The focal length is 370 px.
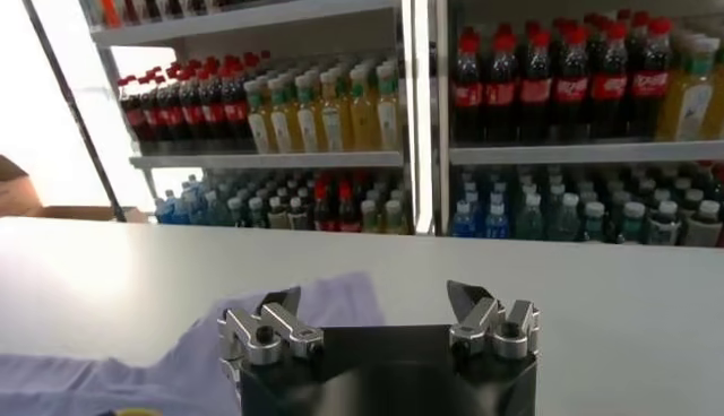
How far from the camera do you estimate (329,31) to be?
1144 millimetres

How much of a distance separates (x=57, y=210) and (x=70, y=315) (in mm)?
2307

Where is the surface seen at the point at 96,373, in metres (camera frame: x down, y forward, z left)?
(0.129, 0.288, 0.211)

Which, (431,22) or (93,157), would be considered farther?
(93,157)

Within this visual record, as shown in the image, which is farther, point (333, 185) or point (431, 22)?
point (333, 185)

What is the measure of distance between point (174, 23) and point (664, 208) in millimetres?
1246

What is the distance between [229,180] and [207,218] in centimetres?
14.9

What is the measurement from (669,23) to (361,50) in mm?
754

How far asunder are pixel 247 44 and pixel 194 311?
1123 mm

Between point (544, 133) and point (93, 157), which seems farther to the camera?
point (93, 157)

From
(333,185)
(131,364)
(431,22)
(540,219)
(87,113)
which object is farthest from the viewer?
(87,113)

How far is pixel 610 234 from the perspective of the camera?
2.865 feet

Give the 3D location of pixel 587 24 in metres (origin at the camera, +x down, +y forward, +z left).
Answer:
(-0.443, 0.877, -0.529)

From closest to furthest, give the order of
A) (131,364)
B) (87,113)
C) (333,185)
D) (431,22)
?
(131,364), (431,22), (333,185), (87,113)

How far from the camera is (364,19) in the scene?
1.102m

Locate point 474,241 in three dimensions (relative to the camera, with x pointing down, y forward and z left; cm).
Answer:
(3.3, 39.3, -11.5)

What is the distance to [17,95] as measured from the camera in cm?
198.5

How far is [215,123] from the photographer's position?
1042 millimetres

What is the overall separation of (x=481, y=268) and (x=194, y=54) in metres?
1.366

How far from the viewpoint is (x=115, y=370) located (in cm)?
28.8

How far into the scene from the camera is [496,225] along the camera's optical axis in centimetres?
91.9

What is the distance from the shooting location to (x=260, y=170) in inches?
51.37

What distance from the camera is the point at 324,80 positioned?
0.920 meters
